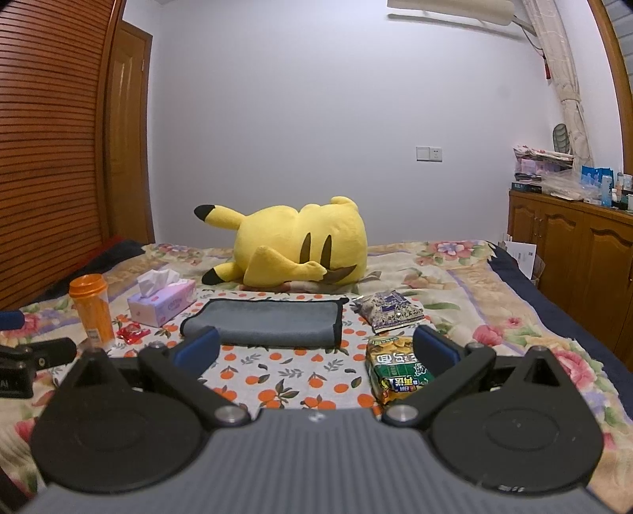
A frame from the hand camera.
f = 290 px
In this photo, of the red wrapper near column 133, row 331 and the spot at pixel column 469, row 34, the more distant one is the spot at pixel column 469, row 34.
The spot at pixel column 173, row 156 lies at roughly 1.86 m from the camera.
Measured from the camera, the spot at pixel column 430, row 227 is 1.80 m away.
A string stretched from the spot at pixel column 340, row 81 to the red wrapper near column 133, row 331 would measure 1.77 m.
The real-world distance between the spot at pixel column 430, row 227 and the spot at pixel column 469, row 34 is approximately 1.46 m.
